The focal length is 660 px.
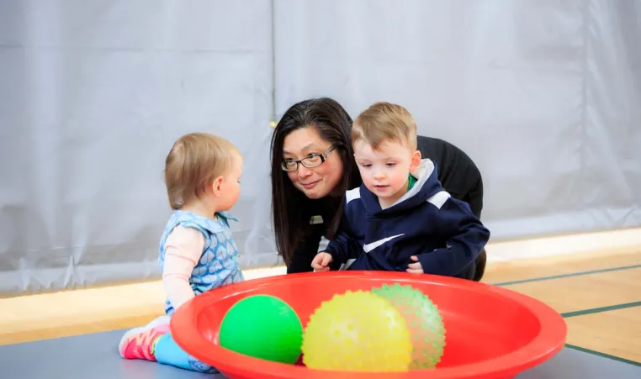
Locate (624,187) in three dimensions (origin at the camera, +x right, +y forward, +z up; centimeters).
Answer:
(142, 307, 1)

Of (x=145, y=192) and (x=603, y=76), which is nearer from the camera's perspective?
(x=145, y=192)

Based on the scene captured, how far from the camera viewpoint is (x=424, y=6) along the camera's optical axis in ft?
8.48

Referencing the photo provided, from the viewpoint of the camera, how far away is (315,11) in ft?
7.73

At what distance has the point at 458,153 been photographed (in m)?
1.89

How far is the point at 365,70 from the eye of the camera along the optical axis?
2475mm

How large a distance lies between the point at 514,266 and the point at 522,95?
793mm

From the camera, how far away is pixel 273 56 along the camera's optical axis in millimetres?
2305

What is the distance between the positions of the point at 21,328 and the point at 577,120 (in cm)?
241

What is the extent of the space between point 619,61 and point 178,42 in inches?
79.9

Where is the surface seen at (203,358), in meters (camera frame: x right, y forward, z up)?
(-0.15, 0.86, -0.22)

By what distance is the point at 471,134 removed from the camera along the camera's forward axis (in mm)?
2711

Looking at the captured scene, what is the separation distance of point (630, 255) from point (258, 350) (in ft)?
7.08

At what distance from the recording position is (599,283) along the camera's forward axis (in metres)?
2.08

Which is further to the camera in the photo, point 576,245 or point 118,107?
point 576,245

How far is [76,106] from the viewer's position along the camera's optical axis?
6.59 ft

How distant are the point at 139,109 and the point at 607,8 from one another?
7.01 ft

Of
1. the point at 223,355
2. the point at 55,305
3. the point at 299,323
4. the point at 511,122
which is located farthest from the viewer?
the point at 511,122

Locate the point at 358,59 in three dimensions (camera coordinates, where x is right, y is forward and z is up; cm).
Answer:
(14, 246, 49)

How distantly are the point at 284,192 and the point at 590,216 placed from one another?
74.6 inches

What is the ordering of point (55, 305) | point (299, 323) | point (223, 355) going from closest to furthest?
point (223, 355) < point (299, 323) < point (55, 305)

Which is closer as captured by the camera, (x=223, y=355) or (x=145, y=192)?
(x=223, y=355)

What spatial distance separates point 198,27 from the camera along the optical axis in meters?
2.17
